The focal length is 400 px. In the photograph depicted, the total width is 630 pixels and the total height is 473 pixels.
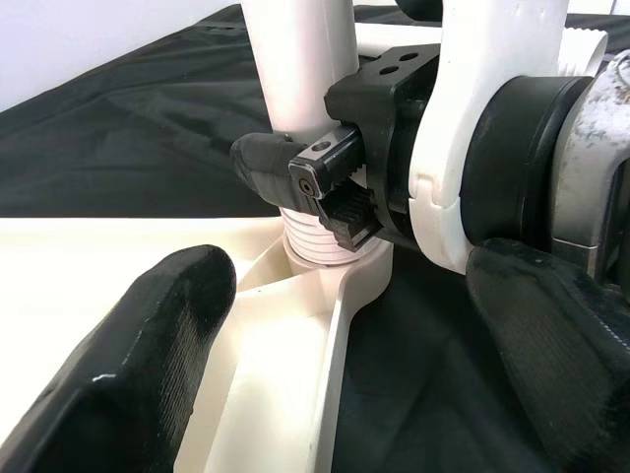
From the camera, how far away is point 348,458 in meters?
0.143

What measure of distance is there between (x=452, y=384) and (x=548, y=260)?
9.7 centimetres

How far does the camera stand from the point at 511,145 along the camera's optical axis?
8.8 cm

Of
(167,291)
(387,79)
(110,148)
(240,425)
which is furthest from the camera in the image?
(110,148)

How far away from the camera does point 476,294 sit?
0.095 m

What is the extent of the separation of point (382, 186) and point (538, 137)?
0.132 ft

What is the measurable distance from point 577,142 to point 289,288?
125 millimetres

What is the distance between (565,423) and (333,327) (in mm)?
101

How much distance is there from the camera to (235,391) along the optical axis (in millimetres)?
168

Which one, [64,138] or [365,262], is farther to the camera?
[64,138]

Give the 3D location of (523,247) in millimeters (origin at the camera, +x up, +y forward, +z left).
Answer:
(-3, 92, -47)

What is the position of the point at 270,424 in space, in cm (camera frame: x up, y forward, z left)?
(-7.3, 15.5, 1.9)

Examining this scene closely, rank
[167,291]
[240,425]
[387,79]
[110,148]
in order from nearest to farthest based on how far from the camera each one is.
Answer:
[167,291] → [387,79] → [240,425] → [110,148]

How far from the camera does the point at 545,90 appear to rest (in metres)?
0.089

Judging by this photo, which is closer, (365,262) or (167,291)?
(167,291)

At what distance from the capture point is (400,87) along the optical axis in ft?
0.335

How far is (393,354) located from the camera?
0.173 metres

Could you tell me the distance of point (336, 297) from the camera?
0.175 metres

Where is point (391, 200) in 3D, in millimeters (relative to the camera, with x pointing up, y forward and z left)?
(10, 113, -21)

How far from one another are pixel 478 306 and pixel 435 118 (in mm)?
46

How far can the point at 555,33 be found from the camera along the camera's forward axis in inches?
4.14

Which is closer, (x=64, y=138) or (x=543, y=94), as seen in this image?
(x=543, y=94)

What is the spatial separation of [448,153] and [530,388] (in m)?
0.052
